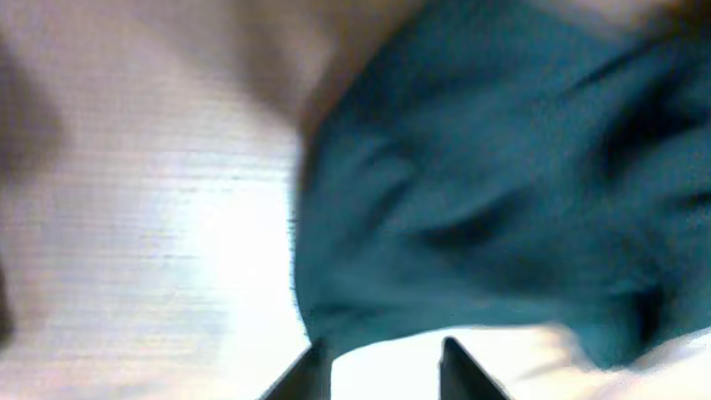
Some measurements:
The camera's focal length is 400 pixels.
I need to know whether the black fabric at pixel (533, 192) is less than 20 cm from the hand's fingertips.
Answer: yes
